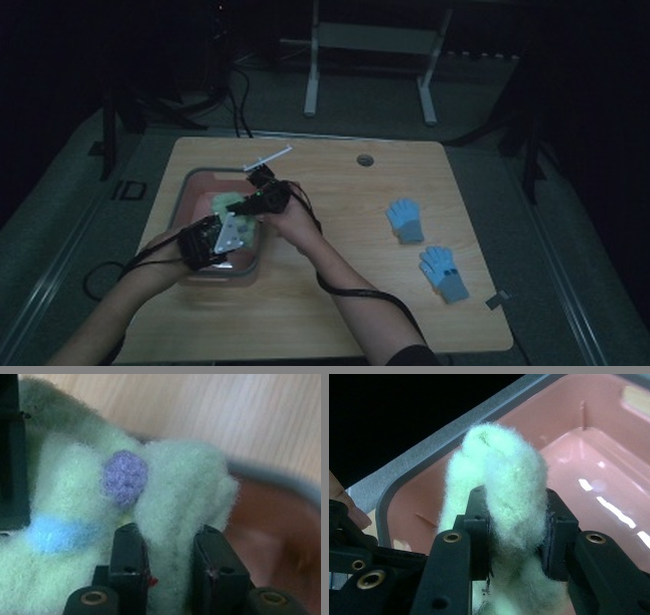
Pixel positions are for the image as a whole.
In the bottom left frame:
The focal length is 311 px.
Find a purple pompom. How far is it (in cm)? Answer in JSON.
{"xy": [123, 476], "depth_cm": 9.7}
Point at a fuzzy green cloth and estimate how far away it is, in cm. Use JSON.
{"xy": [69, 502], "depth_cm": 9.5}
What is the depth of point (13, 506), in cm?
8.7
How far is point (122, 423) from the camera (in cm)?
26.4
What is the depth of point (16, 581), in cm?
9.5
